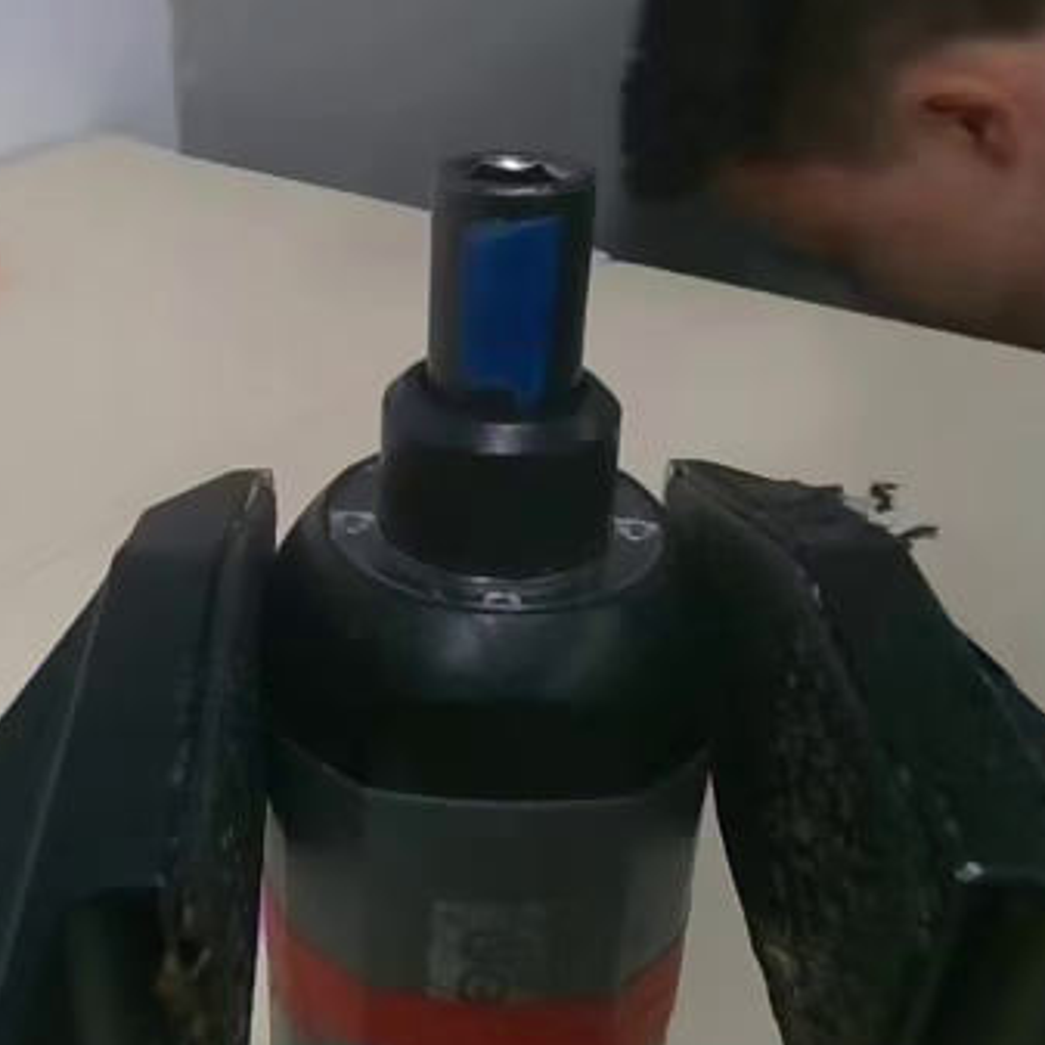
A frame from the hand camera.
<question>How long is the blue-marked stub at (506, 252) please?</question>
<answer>1.1 centimeters</answer>
